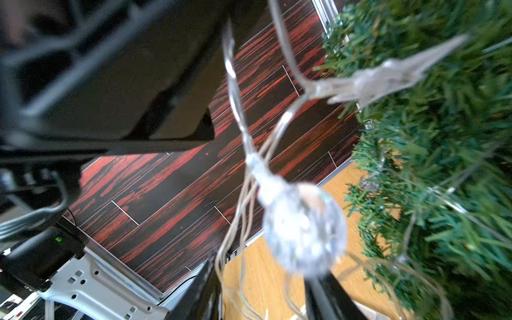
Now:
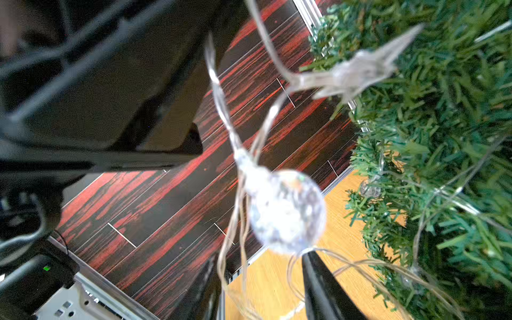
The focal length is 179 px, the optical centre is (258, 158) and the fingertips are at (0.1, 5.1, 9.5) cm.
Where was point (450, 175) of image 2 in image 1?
[444, 176]
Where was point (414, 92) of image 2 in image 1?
[419, 98]
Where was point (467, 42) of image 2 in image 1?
[475, 52]
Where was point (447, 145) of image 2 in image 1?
[445, 148]
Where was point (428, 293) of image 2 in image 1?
[413, 279]
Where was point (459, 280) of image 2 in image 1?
[441, 269]
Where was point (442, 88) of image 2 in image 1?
[446, 95]
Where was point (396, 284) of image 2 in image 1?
[385, 270]
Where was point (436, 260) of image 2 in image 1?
[423, 251]
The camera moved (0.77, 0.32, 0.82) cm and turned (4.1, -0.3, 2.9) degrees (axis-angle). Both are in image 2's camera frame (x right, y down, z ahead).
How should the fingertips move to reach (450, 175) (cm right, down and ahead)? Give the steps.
Match in image 1: (444, 176)
Lens distortion: small
With the camera's turn undone = (444, 176) rotated by (-4.1, 0.3, -2.9) degrees = (448, 180)
Shift in y = 180 - 175 = 5 px, too small to triangulate
Estimated depth ~ 10.4 cm
Right of the camera = (x - centre x) * depth / focal length = (450 - 258) * 10.4 / 179 = 11.2 cm
Down from the camera = (y - centre y) * depth / focal length = (175 - 158) * 10.4 / 179 = 1.0 cm
Offset = (right, down, depth) - fingertips = (11.2, 1.0, 10.4) - (0.1, 5.1, 9.5) = (11.1, -4.1, 0.9) cm
Between the fingers? no
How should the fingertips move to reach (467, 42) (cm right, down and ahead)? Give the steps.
Match in image 1: (475, 52)
Lens distortion: small
With the camera's turn undone = (475, 52) rotated by (-4.1, 0.3, -2.9) degrees = (463, 58)
Shift in y = 58 - 42 = 16 px
Pixels from centre = 58 - 158 = -100 px
Depth = (focal length * move down - pixels from centre * move ahead) / shift = (179 * 0.32 - (-100) * 0.82) / 16 = (57.28 - (-82)) / 16 = 139.28 / 16 = 8.7 cm
Right of the camera ~ 10.2 cm
Down from the camera ~ -5.3 cm
Offset = (right, down, depth) - fingertips = (10.2, -5.3, 8.7) - (0.1, 5.1, 9.5) = (10.1, -10.4, -0.8) cm
Between the fingers? no
